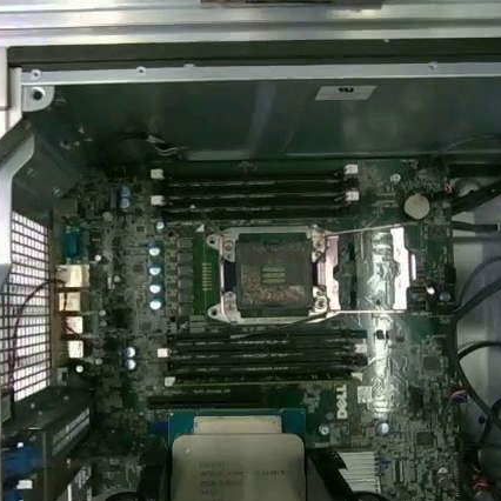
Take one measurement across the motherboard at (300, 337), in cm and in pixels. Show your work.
True span ≈ 29.9 cm
Edges: (55, 340), (443, 336)
Apparent span = sqrt((443 - 55)^2 + (340 - 336)^2) = 388 px
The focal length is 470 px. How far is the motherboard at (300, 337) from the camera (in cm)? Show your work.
Distance = focal length * true span / apparent span = 470 * 29.9 / 388 = 36.2 cm
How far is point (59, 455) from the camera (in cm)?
27.6
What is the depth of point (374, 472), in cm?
35.5
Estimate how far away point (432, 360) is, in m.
0.363
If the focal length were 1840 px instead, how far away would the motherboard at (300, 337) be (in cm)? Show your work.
Distance = focal length * true span / apparent span = 1840 * 29.9 / 388 = 141.8 cm
